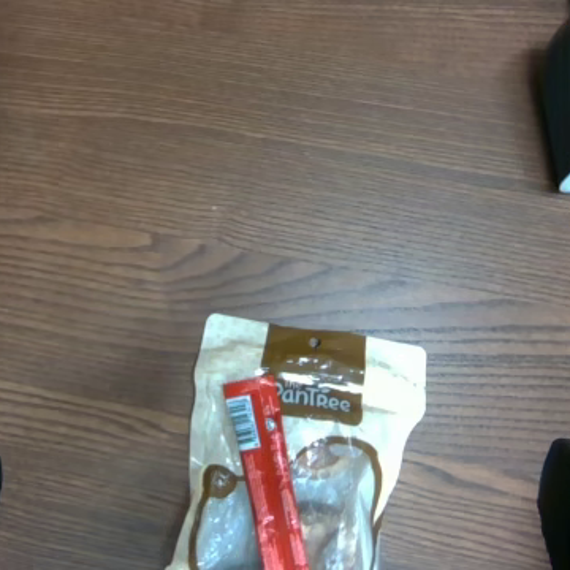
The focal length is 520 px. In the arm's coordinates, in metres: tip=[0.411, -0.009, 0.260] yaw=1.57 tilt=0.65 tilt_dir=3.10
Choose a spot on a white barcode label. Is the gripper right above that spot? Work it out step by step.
White barcode label: pixel (238, 404)
Where the gripper would land: (249, 412)
Gap right in the image ≈ -0.007 m
Gap up in the image ≈ 0.005 m
Image right, in the arm's axes = (cos(yaw), sin(yaw)) = (cos(1.57), sin(1.57)) = (0.001, 1.000)
Image up, in the arm's axes = (-sin(yaw), cos(yaw)) = (-1.000, 0.001)
Move = gap right × image right + gap up × image up = -0.007 × (0.001, 1.000) + 0.005 × (-1.000, 0.001) = (-0.005, -0.007) m
New position = tip + move = (0.411, -0.009) + (-0.005, -0.007) = (0.406, -0.016) m
Length of the move = √((-0.005)² + (-0.007)²) = 0.009 m
Lined up (within 0.02 m)? 0.009 < 0.02, so yes
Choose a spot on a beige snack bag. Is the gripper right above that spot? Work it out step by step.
Beige snack bag: pixel (350, 377)
Where the gripper would land: (249, 412)
Gap right in the image ≈ 0.068 m
Gap up in the image ≈ 0.023 m
Image right, in the arm's axes = (cos(yaw), sin(yaw)) = (cos(1.57), sin(1.57)) = (0.001, 1.000)
Image up, in the arm's axes = (-sin(yaw), cos(yaw)) = (-1.000, 0.001)
Move = gap right × image right + gap up × image up = 0.068 × (0.001, 1.000) + 0.023 × (-1.000, 0.001) = (-0.023, 0.068) m
New position = tip + move = (0.411, -0.009) + (-0.023, 0.068) = (0.388, 0.059) m
Length of the move = √((-0.023)² + 0.068²) = 0.072 m
Lined up (within 0.02 m)? 0.072 ≥ 0.02, so no
